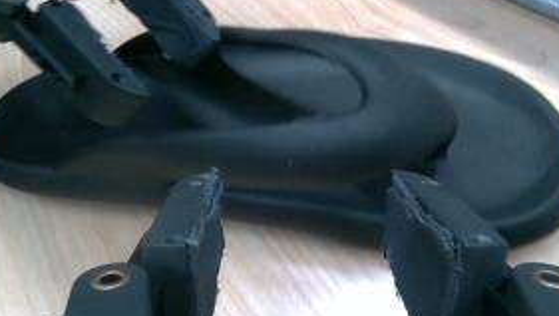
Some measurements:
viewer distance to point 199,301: 74 mm
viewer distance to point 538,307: 61 mm
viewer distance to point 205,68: 193 mm
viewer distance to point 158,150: 175 mm
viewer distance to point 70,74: 131 mm
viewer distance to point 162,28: 180 mm
